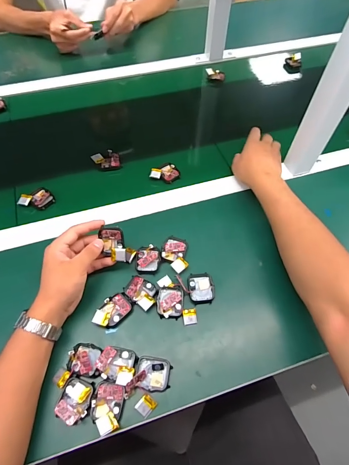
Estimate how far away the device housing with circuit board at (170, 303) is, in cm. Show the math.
Opposite edges: (176, 284), (176, 318)
Physical size: about 5.1 cm
Size in the image = 318 - 284 = 34 px
Focal length: about 290 px
Depth = focal length * physical size / size in the image = 290 * 5.1 / 34 = 43.5 cm
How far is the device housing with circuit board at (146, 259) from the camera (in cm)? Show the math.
Opposite edges: (150, 244), (150, 273)
Physical size: about 4.7 cm
Size in the image = 273 - 244 = 29 px
Depth = focal length * physical size / size in the image = 290 * 4.7 / 29 = 47.0 cm
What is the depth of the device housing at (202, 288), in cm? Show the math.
Opposite edges: (201, 273), (201, 303)
Physical size: about 4.5 cm
Size in the image = 303 - 273 = 30 px
Depth = focal length * physical size / size in the image = 290 * 4.5 / 30 = 43.5 cm
